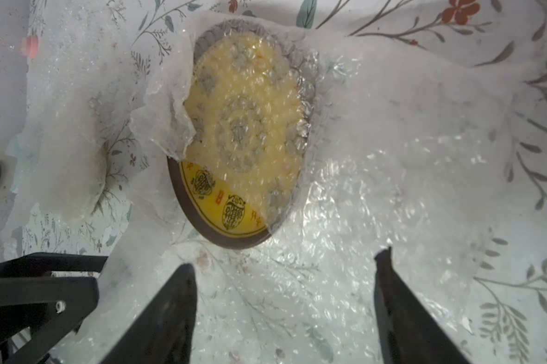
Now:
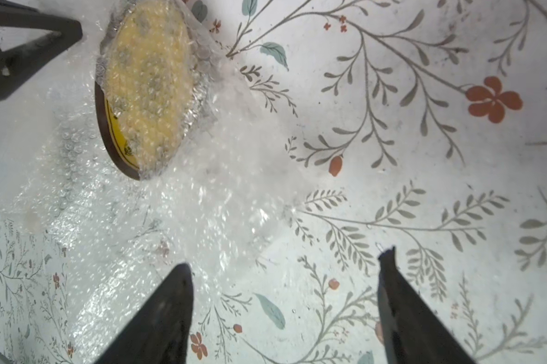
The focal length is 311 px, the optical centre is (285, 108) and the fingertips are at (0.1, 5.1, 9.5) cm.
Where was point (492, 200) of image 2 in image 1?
out of view
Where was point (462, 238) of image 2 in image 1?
out of view
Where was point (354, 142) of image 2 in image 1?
[421, 177]
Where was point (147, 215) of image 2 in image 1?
[186, 225]
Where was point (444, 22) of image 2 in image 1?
[539, 58]
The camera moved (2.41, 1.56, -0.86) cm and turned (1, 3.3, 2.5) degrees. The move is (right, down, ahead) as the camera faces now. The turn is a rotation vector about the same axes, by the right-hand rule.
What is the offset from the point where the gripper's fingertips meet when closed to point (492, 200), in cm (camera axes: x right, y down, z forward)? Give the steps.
Same point in image 1: out of view, so can't triangulate
Estimated depth: about 13.2 cm
Right of the camera: about 8.8 cm
Down from the camera: about 3.6 cm
Offset = (right, down, depth) - fingertips = (8.8, 3.6, 13.2) - (0.1, 5.1, 9.5) = (8.7, -1.5, 3.7) cm
Between the fingers? no
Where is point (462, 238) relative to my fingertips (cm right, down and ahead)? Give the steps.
Same point in image 1: out of view, so can't triangulate
Estimated depth: about 13.8 cm
Right of the camera: about 7.9 cm
Down from the camera: about 5.4 cm
Offset = (right, down, depth) - fingertips = (7.9, 5.4, 13.8) - (0.1, 5.1, 9.5) = (7.8, 0.3, 4.3) cm
Between the fingers? no
